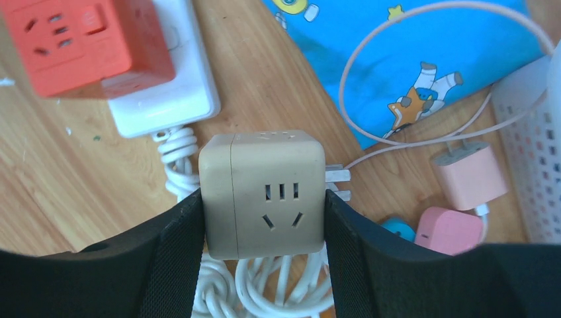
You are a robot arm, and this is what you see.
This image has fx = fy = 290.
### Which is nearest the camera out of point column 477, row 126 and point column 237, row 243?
point column 237, row 243

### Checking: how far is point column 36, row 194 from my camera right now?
10.2 in

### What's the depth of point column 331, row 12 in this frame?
8.1 in

